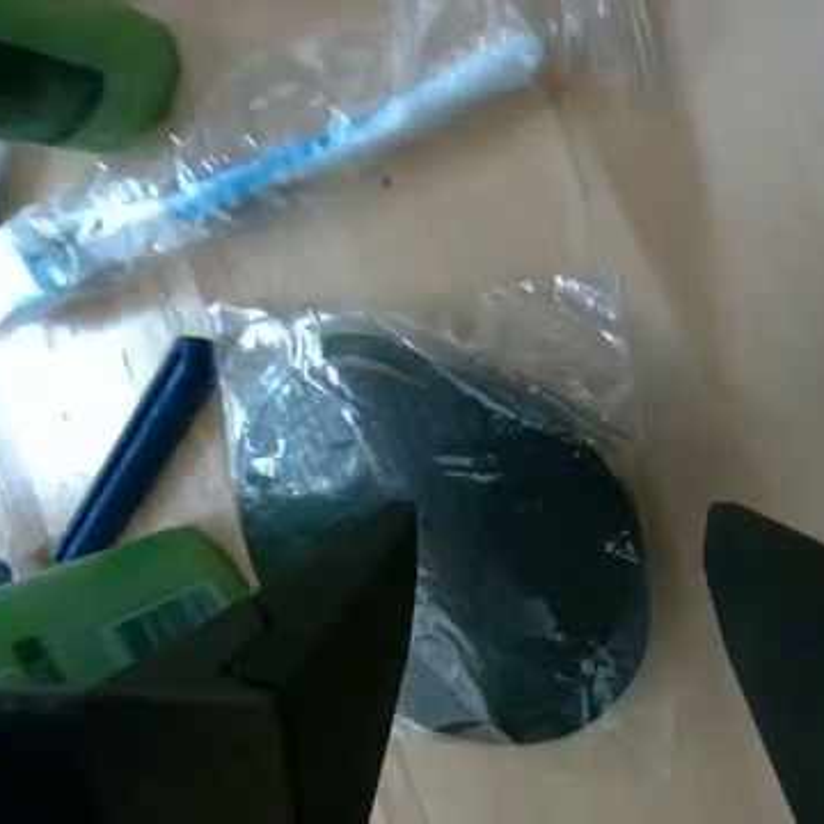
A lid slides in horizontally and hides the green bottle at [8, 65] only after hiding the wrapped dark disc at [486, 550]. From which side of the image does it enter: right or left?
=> right
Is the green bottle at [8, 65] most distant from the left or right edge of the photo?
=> right
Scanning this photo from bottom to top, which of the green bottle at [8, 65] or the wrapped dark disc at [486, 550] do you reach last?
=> the green bottle
